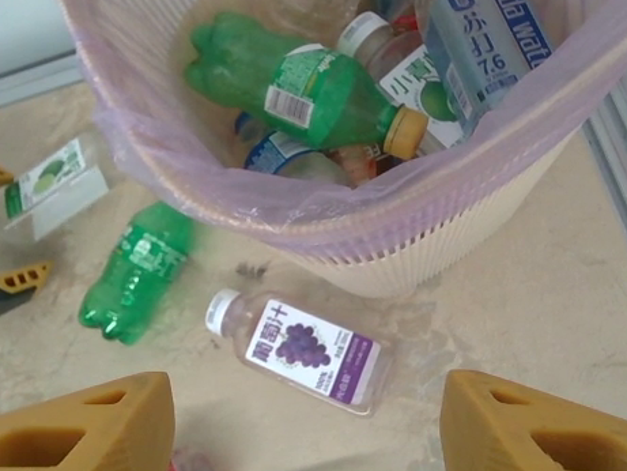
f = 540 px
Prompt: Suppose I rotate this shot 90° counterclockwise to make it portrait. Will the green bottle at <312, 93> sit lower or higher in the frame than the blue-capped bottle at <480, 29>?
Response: lower

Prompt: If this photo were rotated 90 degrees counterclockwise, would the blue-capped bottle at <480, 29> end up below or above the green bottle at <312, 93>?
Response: above

